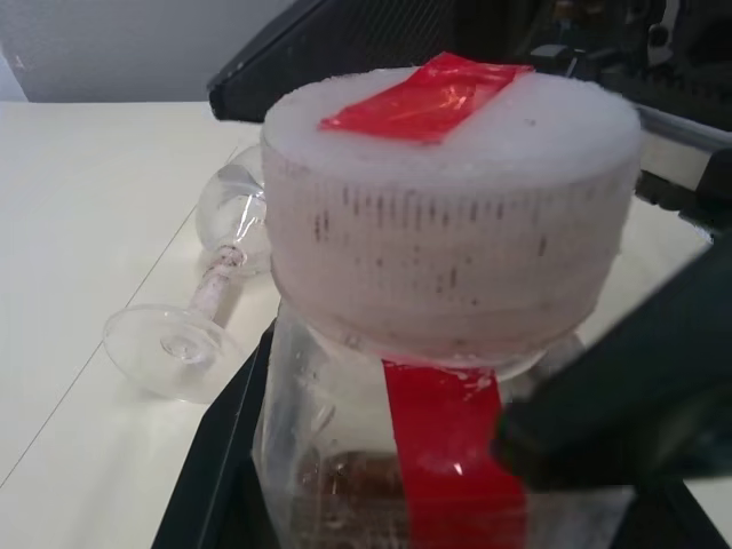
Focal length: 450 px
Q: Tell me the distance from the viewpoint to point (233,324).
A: 28 centimetres.
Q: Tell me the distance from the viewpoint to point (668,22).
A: 9 centimetres.
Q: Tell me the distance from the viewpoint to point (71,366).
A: 25 centimetres.
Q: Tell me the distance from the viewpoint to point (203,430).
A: 6 centimetres.
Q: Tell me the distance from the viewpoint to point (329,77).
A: 8 centimetres.
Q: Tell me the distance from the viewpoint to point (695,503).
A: 6 centimetres.
